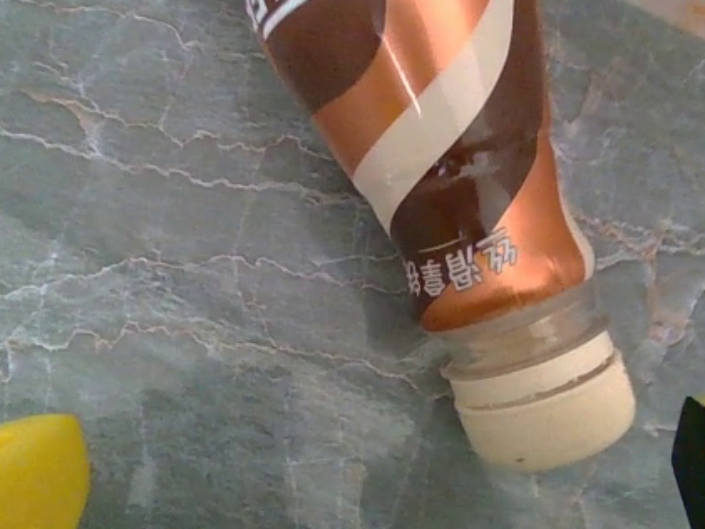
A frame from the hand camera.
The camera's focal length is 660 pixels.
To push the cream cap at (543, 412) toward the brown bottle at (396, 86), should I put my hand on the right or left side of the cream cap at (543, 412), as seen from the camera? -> Right
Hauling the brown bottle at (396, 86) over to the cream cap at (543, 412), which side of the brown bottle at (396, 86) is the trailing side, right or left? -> Left
